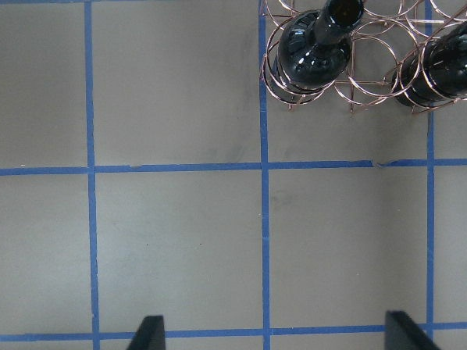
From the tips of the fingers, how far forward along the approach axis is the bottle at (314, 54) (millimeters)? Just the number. 183
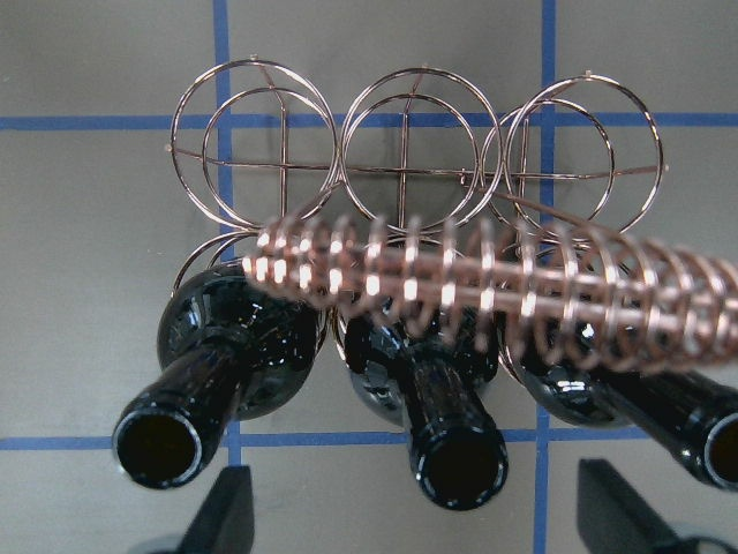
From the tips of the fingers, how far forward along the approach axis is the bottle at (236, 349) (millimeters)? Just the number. 35
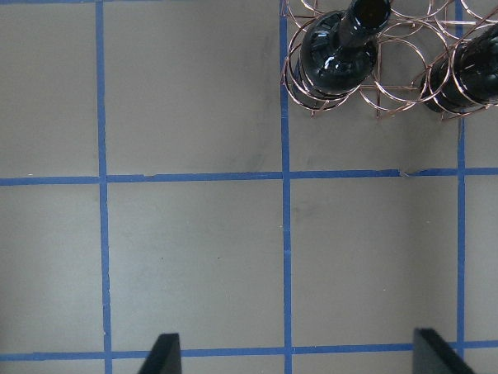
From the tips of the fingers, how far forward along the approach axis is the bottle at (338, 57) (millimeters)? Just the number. 182
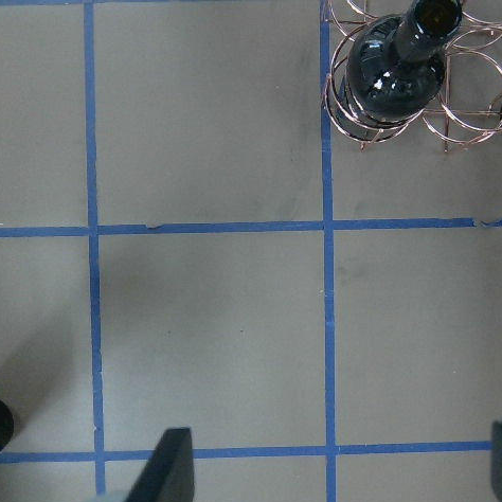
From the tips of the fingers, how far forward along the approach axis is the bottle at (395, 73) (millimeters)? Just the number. 183
